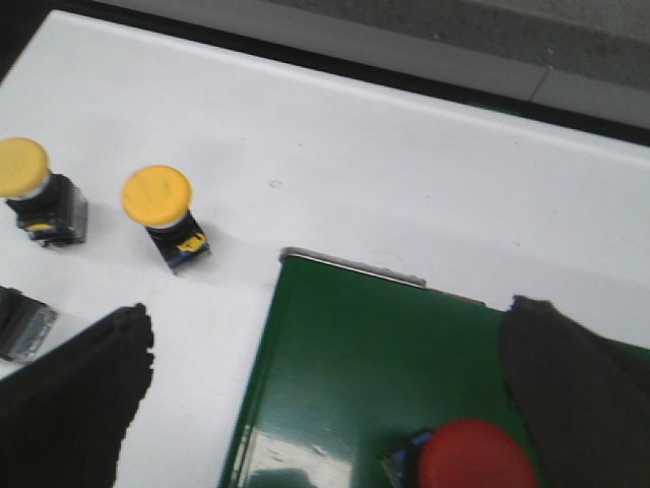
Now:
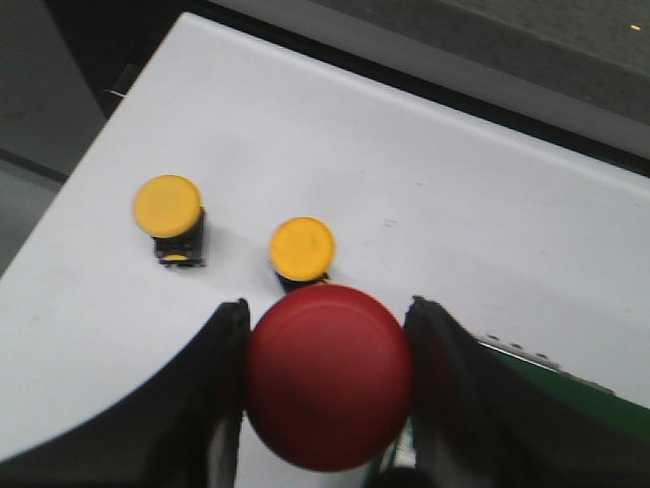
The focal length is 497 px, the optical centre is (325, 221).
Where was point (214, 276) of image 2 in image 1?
[94, 251]
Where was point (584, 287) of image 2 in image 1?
[470, 224]
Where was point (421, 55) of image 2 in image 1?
[292, 22]
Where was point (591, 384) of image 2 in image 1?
[453, 294]
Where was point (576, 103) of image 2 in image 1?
[441, 50]
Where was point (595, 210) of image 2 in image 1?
[478, 154]
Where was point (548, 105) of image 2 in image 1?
[418, 57]
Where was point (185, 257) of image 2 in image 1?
[49, 226]
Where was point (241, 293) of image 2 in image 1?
[122, 264]
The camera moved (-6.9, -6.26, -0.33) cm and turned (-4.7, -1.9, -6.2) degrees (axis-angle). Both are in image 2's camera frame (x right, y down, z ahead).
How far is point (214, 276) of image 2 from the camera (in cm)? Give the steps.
Same point in image 1: (94, 251)
Lens distortion: small
Without the rotation = (94, 251) rotated by (4.7, 1.9, 6.2) degrees = (114, 186)
Disparity in x = 114 − 214 = -100 px
Pixels from centre = 114 − 325 = -211 px
Depth = (focal length × move right − pixels from centre × move ahead) / disparity = (497 × (-6.9) − (-211) × (-0.33)) / (-100) = (-3429.3 − 69.63) / (-100) = -3498.93 / (-100) = 35.0 cm
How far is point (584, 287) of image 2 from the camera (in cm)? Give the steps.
Same point in image 1: (470, 224)
Lens distortion: small
Without the rotation = (470, 224) rotated by (4.7, 1.9, 6.2) degrees = (489, 200)
Disparity in x = 489 − 584 = -95 px
Pixels from centre = 489 − 325 = 164 px
Depth = (focal length × move right − pixels from centre × move ahead) / disparity = (497 × (-6.9) − 164 × (-0.33)) / (-95) = (-3429.3 − (-54.12)) / (-95) = -3375.18 / (-95) = 35.5 cm
